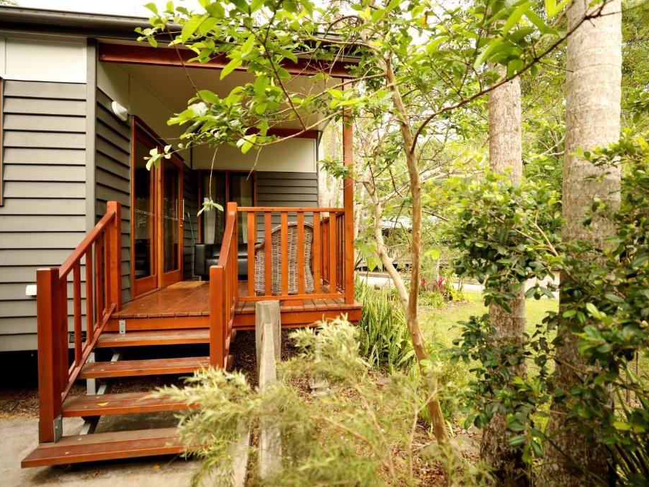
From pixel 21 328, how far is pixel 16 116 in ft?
6.11

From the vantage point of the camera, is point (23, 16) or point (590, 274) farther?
point (23, 16)

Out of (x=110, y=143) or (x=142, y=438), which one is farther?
(x=110, y=143)

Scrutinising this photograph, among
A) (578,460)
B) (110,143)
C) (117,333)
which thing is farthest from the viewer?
(110,143)

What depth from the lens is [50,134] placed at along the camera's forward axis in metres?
3.37

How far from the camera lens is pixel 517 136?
2.26 meters

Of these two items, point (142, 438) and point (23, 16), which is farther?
point (23, 16)

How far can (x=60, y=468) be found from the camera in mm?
2314

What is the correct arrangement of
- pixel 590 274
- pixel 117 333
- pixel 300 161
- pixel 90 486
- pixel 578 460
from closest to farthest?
pixel 590 274 → pixel 578 460 → pixel 90 486 → pixel 117 333 → pixel 300 161

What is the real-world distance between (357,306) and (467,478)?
2313 millimetres

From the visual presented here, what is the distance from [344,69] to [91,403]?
3.62 m

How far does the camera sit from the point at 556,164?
29.4 ft

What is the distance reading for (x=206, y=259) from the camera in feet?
20.1

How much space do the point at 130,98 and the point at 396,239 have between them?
4.48m

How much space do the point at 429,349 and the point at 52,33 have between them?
4.02m

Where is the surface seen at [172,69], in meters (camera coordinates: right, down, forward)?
(-1.67, -1.92, 4.15)

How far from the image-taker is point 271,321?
9.35ft

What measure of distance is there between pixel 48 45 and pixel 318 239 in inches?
117

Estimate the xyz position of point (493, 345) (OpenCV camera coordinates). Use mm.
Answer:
(755, 455, 1642)

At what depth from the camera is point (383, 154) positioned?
3347 millimetres

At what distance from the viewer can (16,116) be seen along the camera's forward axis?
3.34 metres

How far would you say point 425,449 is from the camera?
4.04 feet

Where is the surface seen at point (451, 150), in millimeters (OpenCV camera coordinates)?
(1545, -1128, 4487)
